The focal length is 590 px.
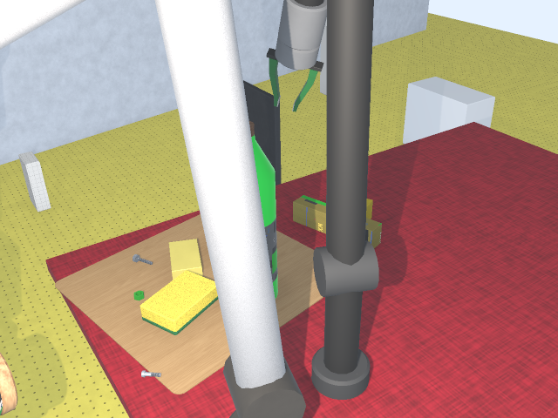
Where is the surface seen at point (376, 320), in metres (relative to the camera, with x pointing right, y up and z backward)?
(0.158, -0.182, -0.952)

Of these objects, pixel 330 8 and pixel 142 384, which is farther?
pixel 142 384

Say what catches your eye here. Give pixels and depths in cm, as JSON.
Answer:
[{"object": "box", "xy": [185, 257], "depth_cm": 107.4}, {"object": "sponge", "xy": [180, 302], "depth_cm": 95.2}]

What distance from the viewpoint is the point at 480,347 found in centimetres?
89.5

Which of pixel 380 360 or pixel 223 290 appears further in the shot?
pixel 380 360

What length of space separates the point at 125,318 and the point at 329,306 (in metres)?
0.381

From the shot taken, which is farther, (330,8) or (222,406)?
(222,406)

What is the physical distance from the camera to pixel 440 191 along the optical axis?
4.345ft

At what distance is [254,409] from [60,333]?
1.571 metres

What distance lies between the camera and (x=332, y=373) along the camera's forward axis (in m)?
0.809

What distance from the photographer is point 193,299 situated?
95.9 cm

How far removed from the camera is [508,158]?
1467 mm

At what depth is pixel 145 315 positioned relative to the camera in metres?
0.952

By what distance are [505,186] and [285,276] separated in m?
0.603

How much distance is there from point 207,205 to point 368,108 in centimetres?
22.1

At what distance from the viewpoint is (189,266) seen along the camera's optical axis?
1048 millimetres

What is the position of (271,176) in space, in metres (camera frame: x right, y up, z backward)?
(-0.011, 0.049, -0.885)

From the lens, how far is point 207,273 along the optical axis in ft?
3.514
